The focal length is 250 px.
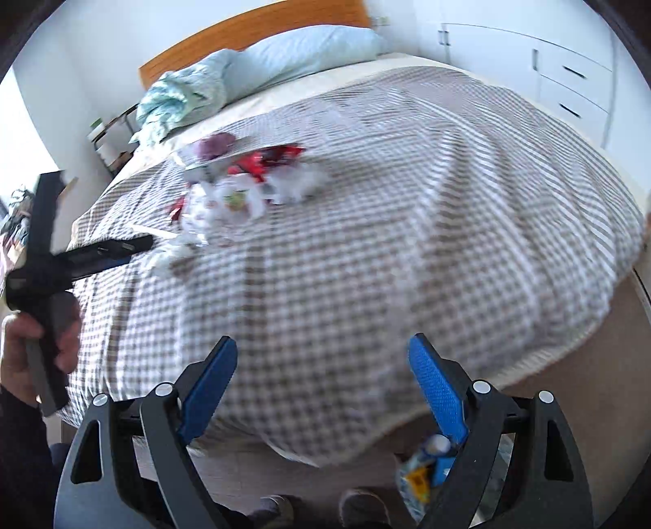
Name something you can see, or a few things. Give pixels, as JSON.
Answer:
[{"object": "trash bag", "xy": [419, 476]}]

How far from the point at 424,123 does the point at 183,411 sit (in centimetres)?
51.4

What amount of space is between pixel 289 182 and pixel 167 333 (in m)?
0.228

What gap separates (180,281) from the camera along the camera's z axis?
0.259 metres

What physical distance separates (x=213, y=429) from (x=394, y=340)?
0.560 feet

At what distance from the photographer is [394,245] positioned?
0.234 m

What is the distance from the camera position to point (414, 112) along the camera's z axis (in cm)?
43.2

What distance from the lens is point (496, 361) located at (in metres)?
0.164

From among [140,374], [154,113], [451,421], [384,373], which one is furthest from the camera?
[154,113]

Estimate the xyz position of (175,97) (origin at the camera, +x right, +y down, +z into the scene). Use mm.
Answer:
(-640, -743, 745)

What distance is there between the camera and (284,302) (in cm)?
22.3

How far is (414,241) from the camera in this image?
226 mm

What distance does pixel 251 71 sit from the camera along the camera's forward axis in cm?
90.4

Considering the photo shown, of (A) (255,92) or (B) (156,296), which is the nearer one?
(B) (156,296)

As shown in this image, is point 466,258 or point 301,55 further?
point 301,55

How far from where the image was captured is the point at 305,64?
91.7 centimetres

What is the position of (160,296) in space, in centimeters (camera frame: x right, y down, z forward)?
(-19.6, 3.2, 25.5)

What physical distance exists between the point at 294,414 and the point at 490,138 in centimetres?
49.9
